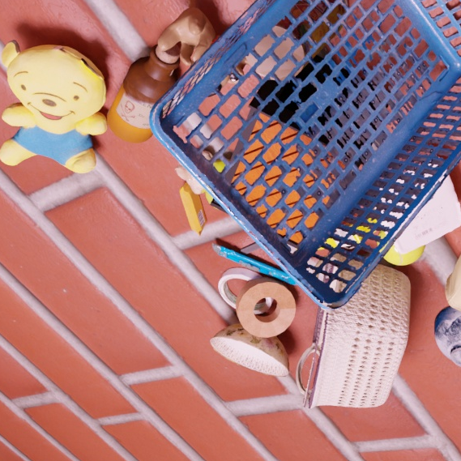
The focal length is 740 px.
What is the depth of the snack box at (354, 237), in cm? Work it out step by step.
Endpoints: (324, 241), (377, 221)
Real size: about 7.4 cm
Size in pixels = sqrt((377 - 324)^2 + (241 - 221)^2) = 57 px
Distance from the camera = focal length * real size / size in pixels = 740 * 7.4 / 57 = 96.1 cm
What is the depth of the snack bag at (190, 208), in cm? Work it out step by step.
Endpoints: (186, 182), (199, 234)
Real size: about 8.2 cm
Size in pixels = sqrt((199 - 186)^2 + (234 - 182)^2) = 54 px
Distance from the camera = focal length * real size / size in pixels = 740 * 8.2 / 54 = 112.4 cm
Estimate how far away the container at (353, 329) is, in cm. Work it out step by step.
Endpoints: (383, 265), (334, 407)
Real size: about 22.2 cm
Size in pixels = sqrt((383 - 334)^2 + (407 - 265)^2) = 150 px
Distance from the camera = focal length * real size / size in pixels = 740 * 22.2 / 150 = 109.5 cm
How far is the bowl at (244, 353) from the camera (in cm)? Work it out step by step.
Endpoints: (209, 340), (288, 369)
Real size: about 14.3 cm
Size in pixels = sqrt((288 - 209)^2 + (369 - 340)^2) = 84 px
Distance from the camera = focal length * real size / size in pixels = 740 * 14.3 / 84 = 126.0 cm
